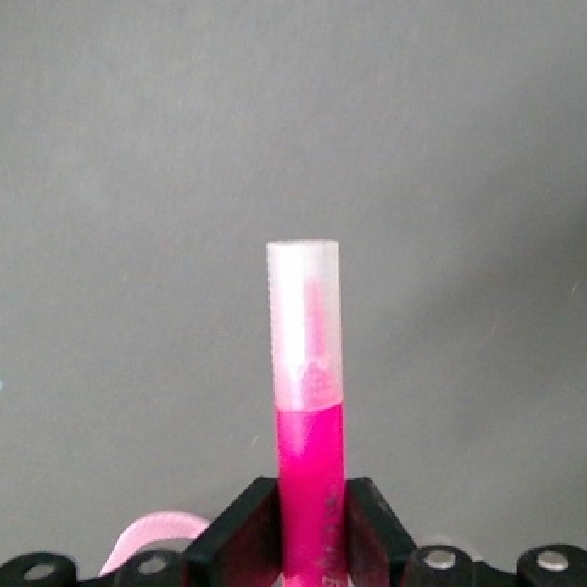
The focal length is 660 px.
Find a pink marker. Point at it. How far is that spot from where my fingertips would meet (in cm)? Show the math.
Where the fingertips would meet: at (315, 539), depth ≈ 16.4 cm
Pink marker: at (304, 267), depth ≈ 14.0 cm
Ahead = object depth - fingertip depth = 14.0 - 16.4 = -2.4 cm
Right of the fingertips ≈ -0.1 cm
Down from the fingertips ≈ -6.7 cm
Distance = sqrt(ahead^2 + right^2 + down^2) = sqrt((-2.4)^2 + (-0.1)^2 + (-6.7)^2) = 7.1 cm
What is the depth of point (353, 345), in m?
0.382
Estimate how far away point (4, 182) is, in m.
0.365
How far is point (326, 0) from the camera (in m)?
0.331
